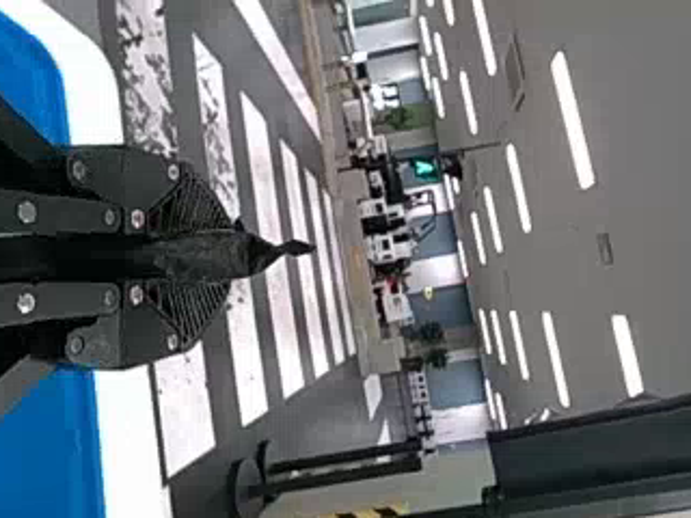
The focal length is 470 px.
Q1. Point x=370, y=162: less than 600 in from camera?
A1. yep

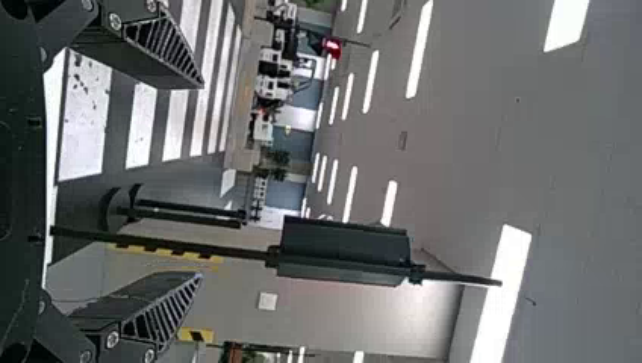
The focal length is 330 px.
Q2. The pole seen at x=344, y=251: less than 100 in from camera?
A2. yep

